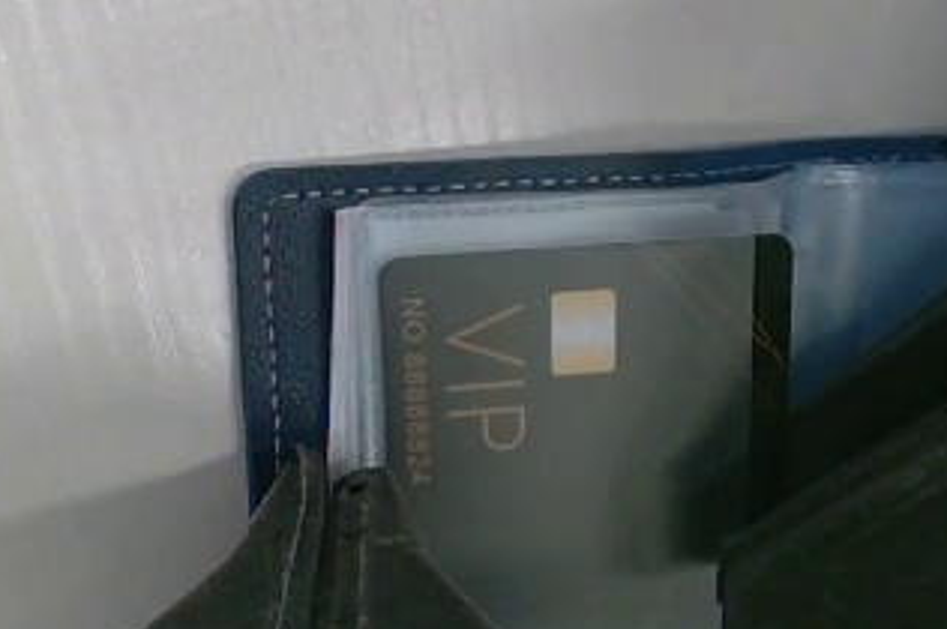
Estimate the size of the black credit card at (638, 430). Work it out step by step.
Real span ≈ 5.5 cm
Opposite edges: (387, 447), (785, 421)
Span in pixels = sqrt((785 - 387)^2 + (447 - 421)^2) = 399 px
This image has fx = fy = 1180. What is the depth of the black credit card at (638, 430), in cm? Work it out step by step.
Depth = focal length * real span / span in pixels = 1180 * 5.5 / 399 = 16.3 cm
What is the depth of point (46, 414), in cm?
13.9
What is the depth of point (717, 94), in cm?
16.1
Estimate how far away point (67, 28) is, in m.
0.129
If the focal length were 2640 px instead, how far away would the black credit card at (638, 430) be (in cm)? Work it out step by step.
Depth = focal length * real span / span in pixels = 2640 * 5.5 / 399 = 36.4 cm
